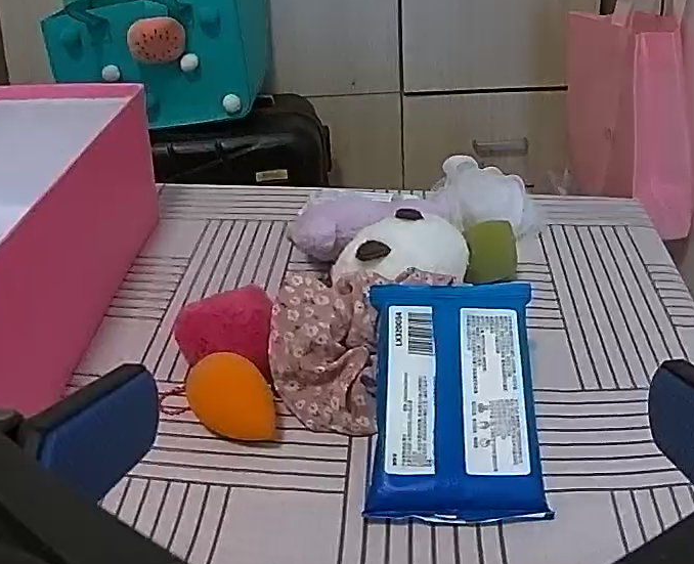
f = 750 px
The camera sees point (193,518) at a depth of 34.1 cm.
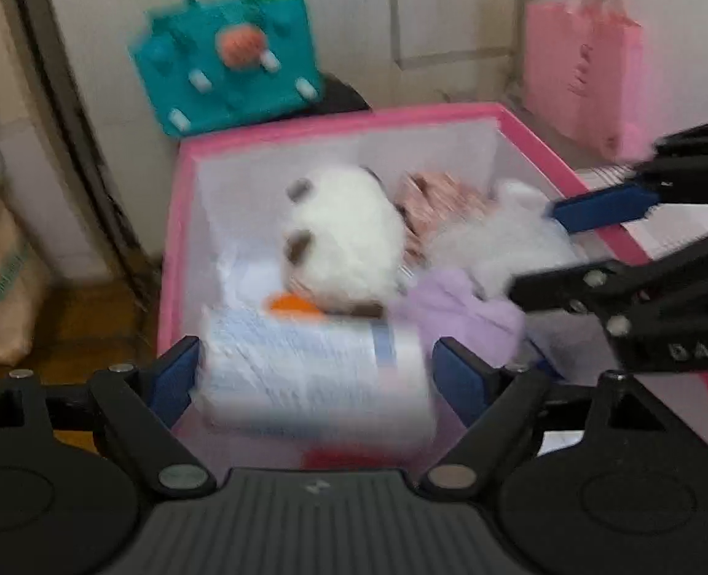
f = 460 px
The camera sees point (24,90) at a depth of 78.7 cm.
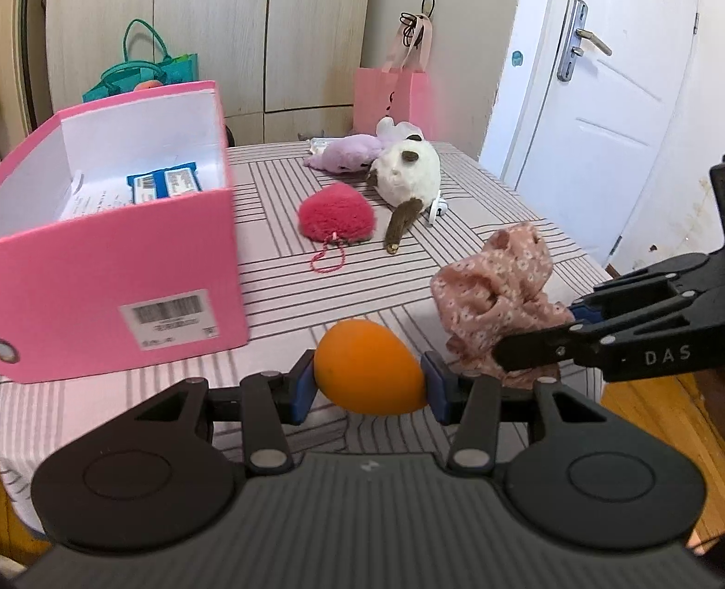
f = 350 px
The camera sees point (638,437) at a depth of 5.3 cm.
